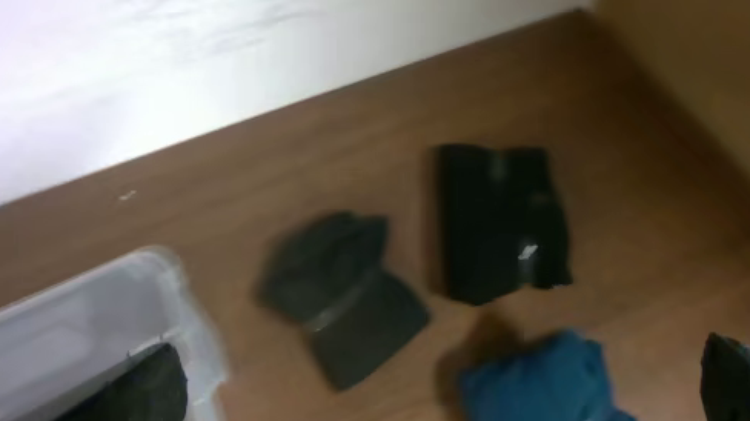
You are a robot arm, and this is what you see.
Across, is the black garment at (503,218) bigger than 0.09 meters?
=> yes
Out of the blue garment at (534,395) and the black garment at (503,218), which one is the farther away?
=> the black garment
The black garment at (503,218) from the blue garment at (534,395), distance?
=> 6.9 inches
